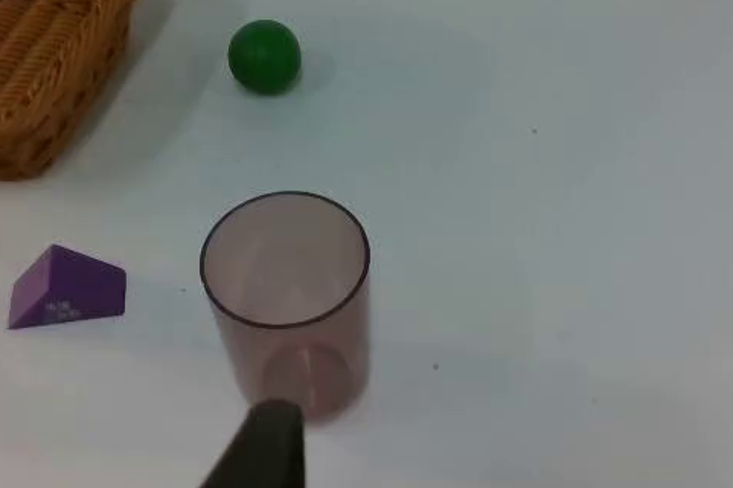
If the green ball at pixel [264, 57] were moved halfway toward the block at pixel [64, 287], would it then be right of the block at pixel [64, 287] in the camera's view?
Yes.

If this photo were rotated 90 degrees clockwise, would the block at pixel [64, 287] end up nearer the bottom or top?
Top.

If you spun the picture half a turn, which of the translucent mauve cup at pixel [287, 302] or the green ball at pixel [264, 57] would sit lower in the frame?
The green ball.

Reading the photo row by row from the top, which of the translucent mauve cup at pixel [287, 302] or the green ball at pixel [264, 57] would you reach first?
The green ball.

